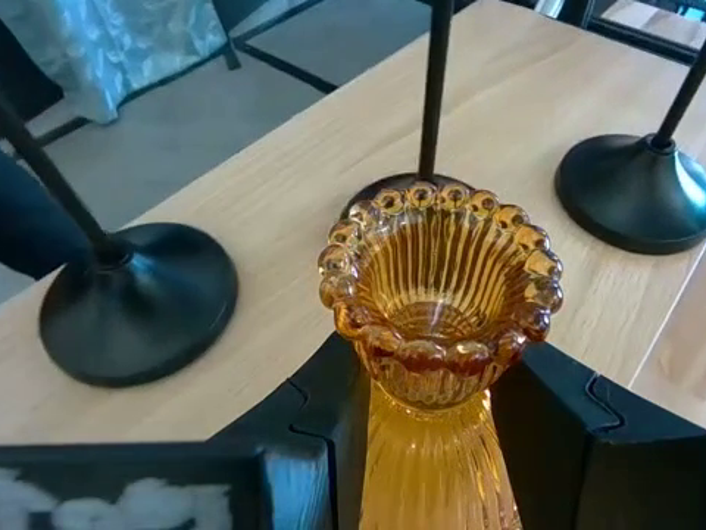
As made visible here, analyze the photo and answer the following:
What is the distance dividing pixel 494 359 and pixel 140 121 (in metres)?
2.06

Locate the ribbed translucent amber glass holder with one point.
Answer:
(437, 315)

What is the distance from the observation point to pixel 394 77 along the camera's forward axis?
0.27 meters

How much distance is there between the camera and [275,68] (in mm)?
2049

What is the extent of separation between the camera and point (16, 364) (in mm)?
175

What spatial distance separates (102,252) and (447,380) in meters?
0.13

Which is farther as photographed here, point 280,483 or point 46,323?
point 46,323

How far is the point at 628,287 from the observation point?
17.7 centimetres

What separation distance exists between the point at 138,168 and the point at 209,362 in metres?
1.72

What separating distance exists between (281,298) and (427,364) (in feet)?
0.38

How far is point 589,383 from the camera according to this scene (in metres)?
0.07

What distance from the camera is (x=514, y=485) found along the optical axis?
0.09 metres

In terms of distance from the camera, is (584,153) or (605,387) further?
(584,153)

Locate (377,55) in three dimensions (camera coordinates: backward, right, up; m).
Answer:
(-2.056, 0.107, 0.906)

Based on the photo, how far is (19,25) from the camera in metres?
1.68

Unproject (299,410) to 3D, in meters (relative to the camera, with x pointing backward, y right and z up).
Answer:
(-0.066, -0.007, -0.020)

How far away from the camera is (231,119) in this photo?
72.62 inches

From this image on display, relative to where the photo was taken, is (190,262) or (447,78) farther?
(447,78)
